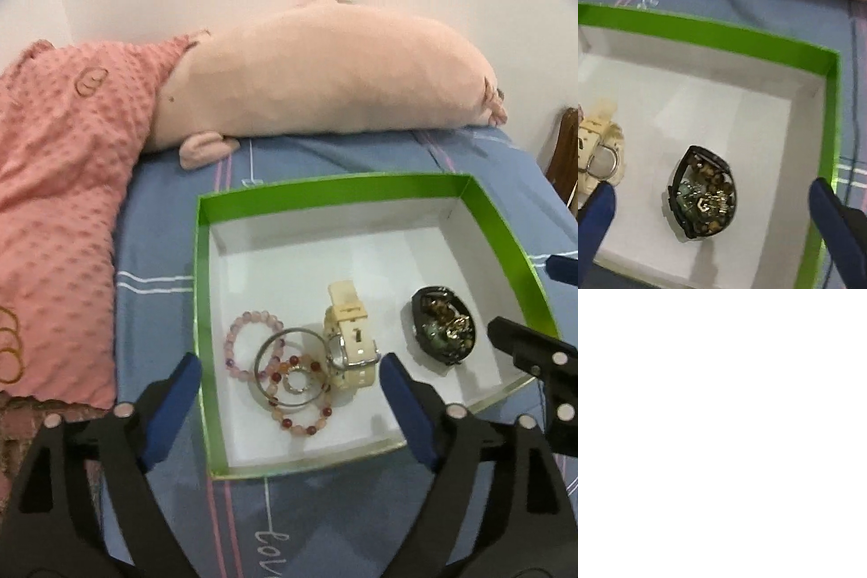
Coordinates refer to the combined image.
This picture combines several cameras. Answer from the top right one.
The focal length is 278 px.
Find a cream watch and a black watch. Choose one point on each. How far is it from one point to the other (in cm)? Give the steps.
Cream watch: pixel (593, 144), depth ≈ 19.1 cm
Black watch: pixel (705, 176), depth ≈ 21.7 cm
Gap in the image plane ≈ 8.7 cm
Depth gap = 21.7 − 19.1 = 2.6 cm
Straight-line distance = √(gap in the image plane² + depth gap²) = √(8.7² + 2.6²) = 9.1 cm
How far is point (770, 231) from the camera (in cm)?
21.5
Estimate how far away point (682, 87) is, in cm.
28.5
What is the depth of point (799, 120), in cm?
26.5
